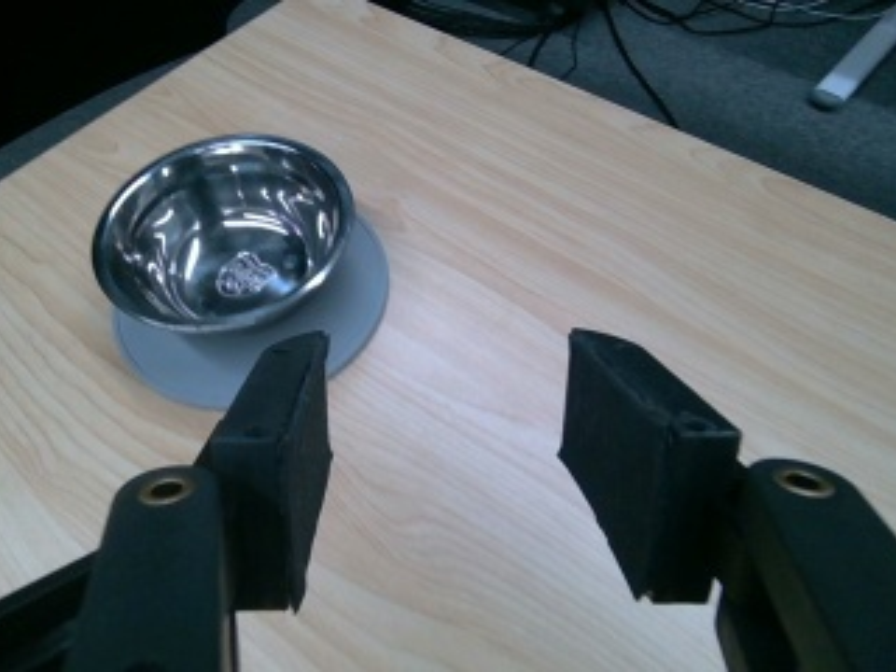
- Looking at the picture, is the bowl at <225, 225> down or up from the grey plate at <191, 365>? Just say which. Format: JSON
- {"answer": "up"}
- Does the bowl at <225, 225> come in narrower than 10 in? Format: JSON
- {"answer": true}
